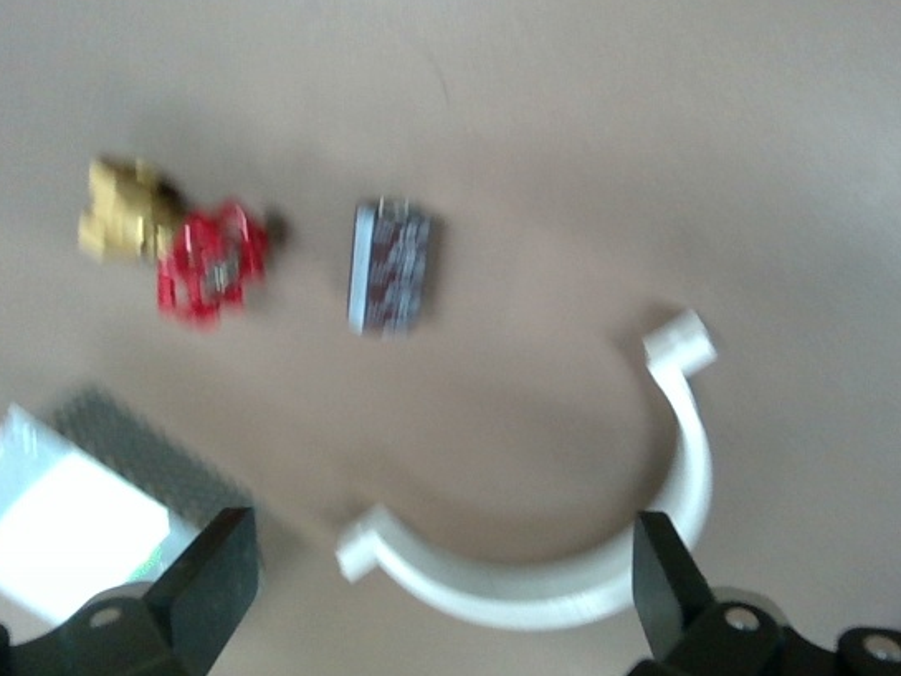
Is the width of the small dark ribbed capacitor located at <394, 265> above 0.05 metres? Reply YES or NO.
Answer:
NO
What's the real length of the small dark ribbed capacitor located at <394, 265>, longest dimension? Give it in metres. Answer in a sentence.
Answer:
The object referred to as the small dark ribbed capacitor located at <394, 265> is roughly 0.055 metres long.
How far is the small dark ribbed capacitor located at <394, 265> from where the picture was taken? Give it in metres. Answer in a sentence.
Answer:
Relative to the camera, the small dark ribbed capacitor located at <394, 265> sits at a depth of 0.259 metres.
